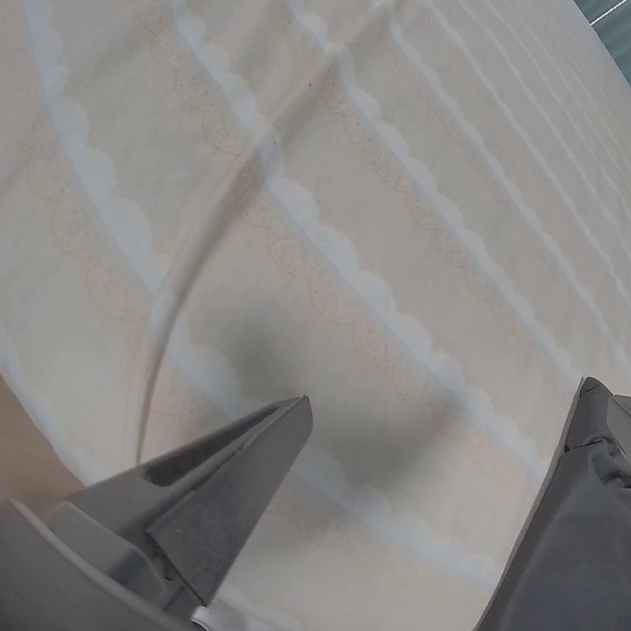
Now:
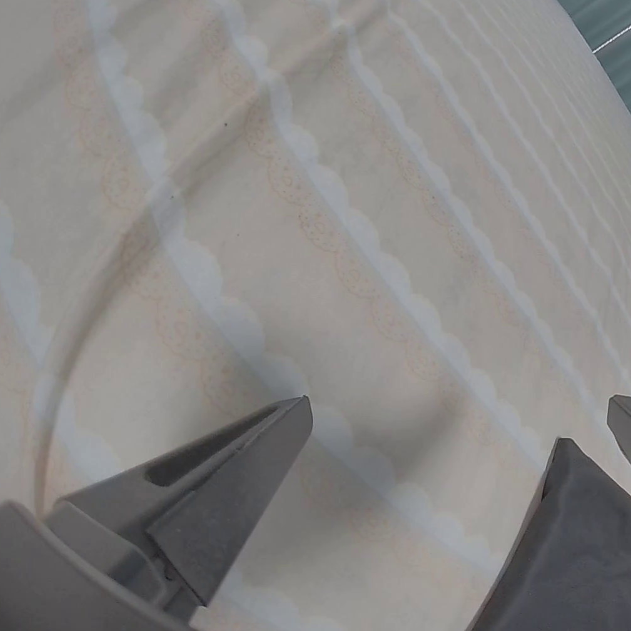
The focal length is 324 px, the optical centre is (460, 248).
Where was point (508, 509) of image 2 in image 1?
[551, 419]
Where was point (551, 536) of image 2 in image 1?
[589, 444]
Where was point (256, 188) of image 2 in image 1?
[337, 139]
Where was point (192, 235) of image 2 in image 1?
[290, 175]
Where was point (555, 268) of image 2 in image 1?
[572, 217]
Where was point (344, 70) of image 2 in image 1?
[390, 44]
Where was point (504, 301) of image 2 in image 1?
[534, 240]
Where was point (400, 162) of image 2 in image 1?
[444, 122]
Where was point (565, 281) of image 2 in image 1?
[581, 228]
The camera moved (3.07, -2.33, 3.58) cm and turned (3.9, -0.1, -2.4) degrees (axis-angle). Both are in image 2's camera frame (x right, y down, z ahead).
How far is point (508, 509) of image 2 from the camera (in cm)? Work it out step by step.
In image 1: (551, 419)
Lens distortion: too large to triangulate
Depth by eye ~ 16.7 cm
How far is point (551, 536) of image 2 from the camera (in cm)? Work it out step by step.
In image 1: (589, 444)
Lens distortion: too large to triangulate
Depth by eye ~ 16.1 cm
